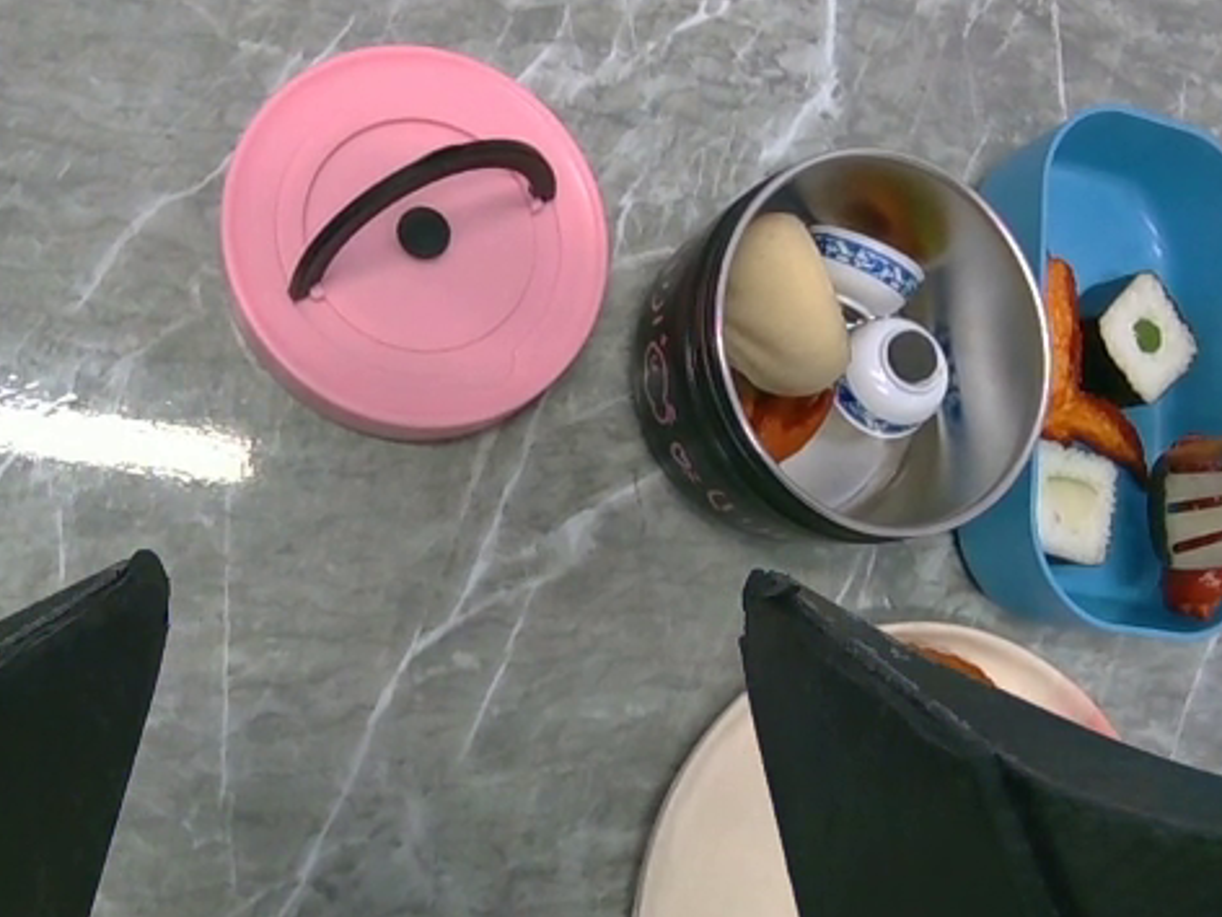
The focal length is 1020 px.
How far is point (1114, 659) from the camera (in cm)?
38.7
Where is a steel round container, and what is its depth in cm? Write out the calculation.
Pixel: (964, 459)
Edge pixels: (635, 345), (1047, 345)
Size in the image = 1047 - 635 = 412 px
Actual size ≈ 12.8 cm
Distance from the camera = focal length * actual size / size in the image = 1020 * 12.8 / 412 = 31.7 cm
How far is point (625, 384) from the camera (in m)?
0.345
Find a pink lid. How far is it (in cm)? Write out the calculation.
Pixel: (446, 294)
Edge pixels: (367, 51), (463, 433)
Size in the image = sqrt((463 - 367)^2 + (433 - 51)^2) = 394 px
Actual size ≈ 12.1 cm
Distance from the camera = focal length * actual size / size in the image = 1020 * 12.1 / 394 = 31.3 cm
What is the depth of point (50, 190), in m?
0.302
